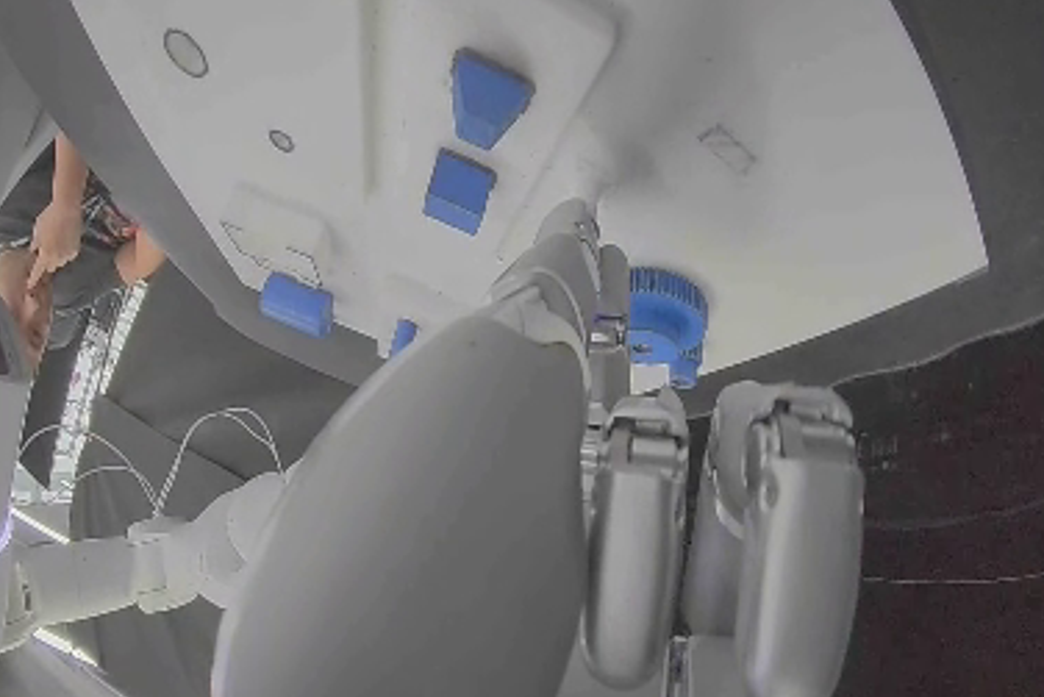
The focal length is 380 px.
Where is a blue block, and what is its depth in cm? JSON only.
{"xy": [490, 98], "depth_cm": 9.4}
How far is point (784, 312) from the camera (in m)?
0.15
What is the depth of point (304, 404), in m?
1.14
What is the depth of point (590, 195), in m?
0.13
